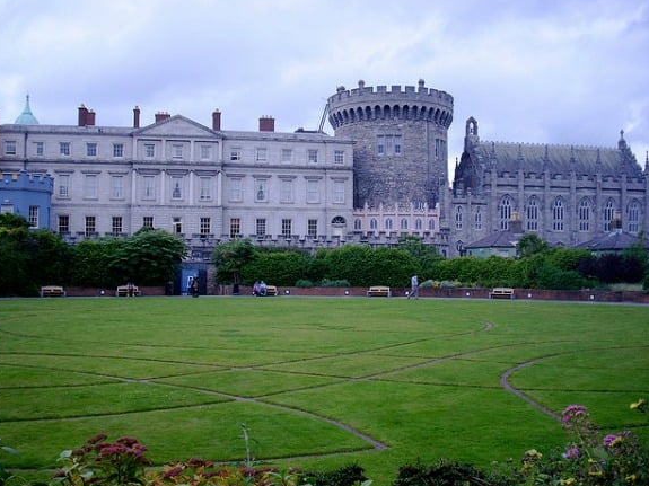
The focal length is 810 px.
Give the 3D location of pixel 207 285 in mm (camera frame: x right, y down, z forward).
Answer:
(-8684, 3173, 59785)

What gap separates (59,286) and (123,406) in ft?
132

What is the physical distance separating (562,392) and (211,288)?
46525mm

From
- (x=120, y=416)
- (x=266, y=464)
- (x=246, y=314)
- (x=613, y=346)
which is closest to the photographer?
(x=266, y=464)

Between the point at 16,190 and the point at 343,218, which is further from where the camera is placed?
the point at 343,218

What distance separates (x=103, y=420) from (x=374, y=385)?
5373 mm

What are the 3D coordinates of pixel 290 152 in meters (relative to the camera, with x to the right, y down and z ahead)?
(-3.29, -8.77, 78.48)

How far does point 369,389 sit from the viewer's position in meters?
15.2

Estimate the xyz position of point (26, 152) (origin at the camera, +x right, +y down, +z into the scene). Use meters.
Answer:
(-27.36, -8.29, 74.15)

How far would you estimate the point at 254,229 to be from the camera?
78038 mm

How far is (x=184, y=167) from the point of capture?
75.6 meters

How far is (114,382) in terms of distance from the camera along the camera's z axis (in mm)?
15863

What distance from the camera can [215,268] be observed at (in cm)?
6004

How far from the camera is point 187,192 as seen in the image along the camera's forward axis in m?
76.1

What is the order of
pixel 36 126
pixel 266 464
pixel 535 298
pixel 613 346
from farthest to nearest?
1. pixel 36 126
2. pixel 535 298
3. pixel 613 346
4. pixel 266 464

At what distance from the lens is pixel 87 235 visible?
216 ft

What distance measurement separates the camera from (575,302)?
145 feet

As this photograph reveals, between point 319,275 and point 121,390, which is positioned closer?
point 121,390

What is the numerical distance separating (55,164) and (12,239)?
25077 mm

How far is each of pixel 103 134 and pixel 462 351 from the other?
61.1 meters

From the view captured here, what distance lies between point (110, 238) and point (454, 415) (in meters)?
46.7

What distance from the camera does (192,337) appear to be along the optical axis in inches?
932

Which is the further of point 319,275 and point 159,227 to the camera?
point 159,227
